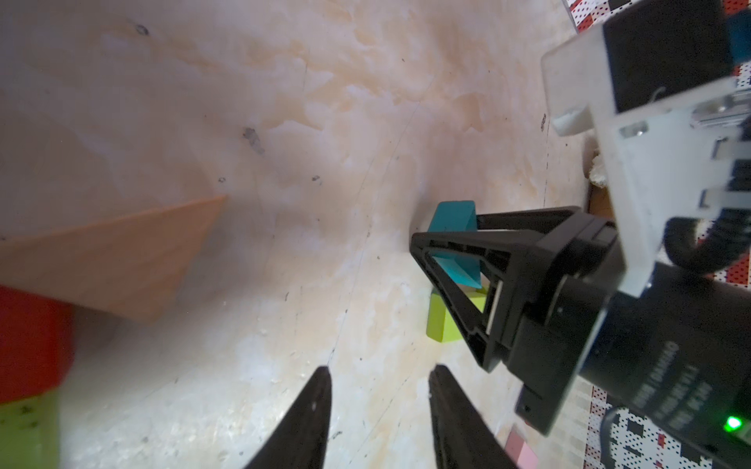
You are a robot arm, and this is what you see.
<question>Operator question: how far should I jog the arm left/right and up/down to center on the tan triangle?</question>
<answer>Left: 2.7in; up: 2.0in.</answer>
